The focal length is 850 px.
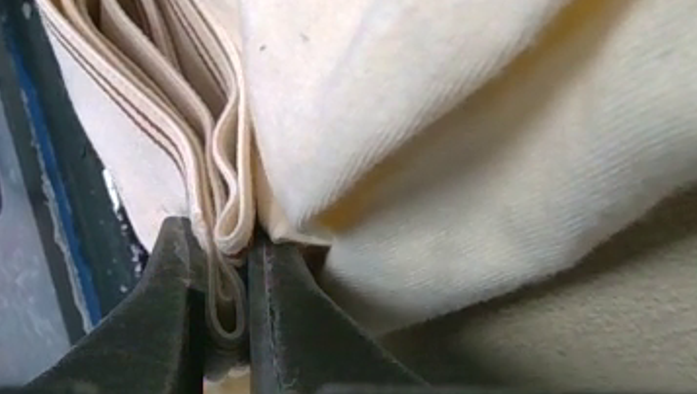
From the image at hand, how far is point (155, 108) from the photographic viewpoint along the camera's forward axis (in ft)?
0.453

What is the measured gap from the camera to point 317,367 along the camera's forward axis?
0.272 feet

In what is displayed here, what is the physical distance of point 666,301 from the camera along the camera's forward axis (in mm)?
90

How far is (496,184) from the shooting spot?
8.8cm

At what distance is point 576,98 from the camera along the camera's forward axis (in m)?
0.071

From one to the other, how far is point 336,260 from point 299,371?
0.042 metres

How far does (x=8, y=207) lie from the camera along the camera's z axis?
394 mm

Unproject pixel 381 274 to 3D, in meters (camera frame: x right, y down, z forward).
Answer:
(0.004, 0.010, 0.116)

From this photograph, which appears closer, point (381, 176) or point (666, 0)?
point (666, 0)

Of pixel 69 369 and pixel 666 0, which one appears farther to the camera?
pixel 69 369

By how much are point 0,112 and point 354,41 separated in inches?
12.46

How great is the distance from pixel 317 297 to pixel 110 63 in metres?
0.062

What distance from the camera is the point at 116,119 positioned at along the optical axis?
0.148 meters

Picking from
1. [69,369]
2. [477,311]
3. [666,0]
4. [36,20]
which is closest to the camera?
[666,0]

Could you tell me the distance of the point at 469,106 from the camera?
0.082 meters

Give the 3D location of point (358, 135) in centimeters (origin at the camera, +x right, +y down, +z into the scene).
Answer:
(0.1, -0.6, 8.8)

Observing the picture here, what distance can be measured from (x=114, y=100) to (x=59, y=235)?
0.577ft

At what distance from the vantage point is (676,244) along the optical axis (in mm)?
87

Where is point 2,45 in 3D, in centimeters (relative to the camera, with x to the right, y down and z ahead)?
(-13.6, -5.9, 31.6)

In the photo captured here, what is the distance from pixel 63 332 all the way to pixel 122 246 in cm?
11.1

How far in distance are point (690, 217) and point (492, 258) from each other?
0.021 m

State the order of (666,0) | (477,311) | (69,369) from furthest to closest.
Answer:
(477,311) → (69,369) → (666,0)
